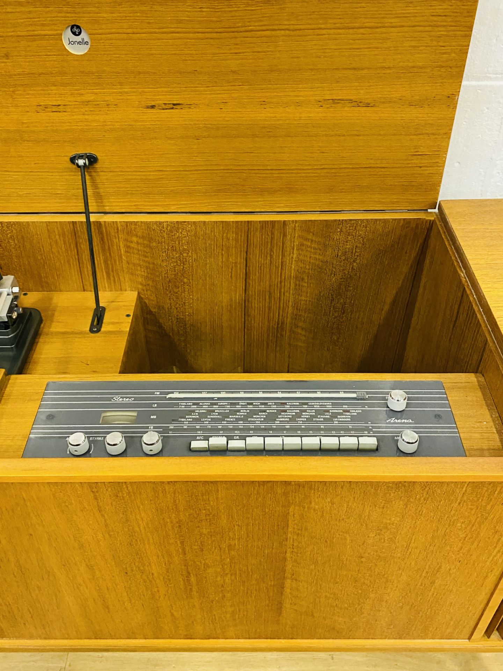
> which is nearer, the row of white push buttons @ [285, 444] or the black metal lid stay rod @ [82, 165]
The row of white push buttons
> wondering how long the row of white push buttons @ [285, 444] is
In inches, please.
8.2in
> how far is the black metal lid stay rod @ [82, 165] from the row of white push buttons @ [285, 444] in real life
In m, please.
0.490m
